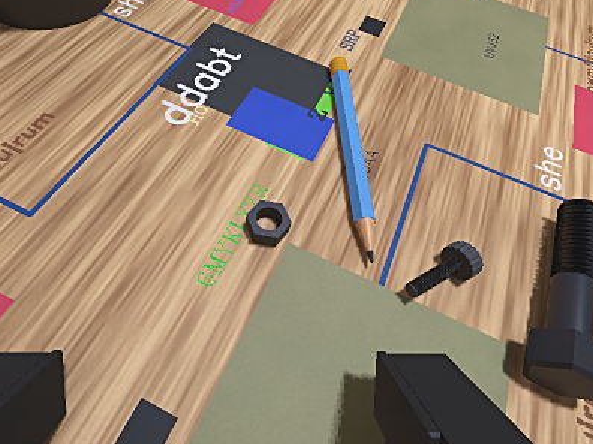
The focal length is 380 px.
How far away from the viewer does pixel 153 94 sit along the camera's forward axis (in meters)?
0.149

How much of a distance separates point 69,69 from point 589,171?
0.217m

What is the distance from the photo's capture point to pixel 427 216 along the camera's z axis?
5.60 inches

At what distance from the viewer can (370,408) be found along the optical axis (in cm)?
10.6

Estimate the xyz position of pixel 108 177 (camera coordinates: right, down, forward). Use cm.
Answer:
(-6.5, -1.6, 12.7)

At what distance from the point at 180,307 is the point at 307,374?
41 millimetres

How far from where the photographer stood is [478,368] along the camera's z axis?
11.7cm

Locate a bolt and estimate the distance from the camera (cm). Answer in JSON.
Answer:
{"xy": [455, 262], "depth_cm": 12.4}

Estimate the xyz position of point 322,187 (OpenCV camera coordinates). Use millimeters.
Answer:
(9, -13, 140)

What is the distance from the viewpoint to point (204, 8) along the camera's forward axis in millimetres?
183

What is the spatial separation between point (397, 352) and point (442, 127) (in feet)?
0.324

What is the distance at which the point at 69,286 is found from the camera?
106mm

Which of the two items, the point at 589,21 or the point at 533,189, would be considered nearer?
the point at 533,189

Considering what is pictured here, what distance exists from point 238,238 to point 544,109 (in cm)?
15.5

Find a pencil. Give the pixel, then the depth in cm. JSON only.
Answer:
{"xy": [354, 156], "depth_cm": 14.1}

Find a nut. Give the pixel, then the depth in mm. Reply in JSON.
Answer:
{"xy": [267, 213], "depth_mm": 127}

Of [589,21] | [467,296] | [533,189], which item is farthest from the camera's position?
[589,21]

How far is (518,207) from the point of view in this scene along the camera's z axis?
15.2 cm

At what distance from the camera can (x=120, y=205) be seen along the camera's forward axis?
0.401 ft

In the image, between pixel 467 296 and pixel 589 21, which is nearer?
pixel 467 296
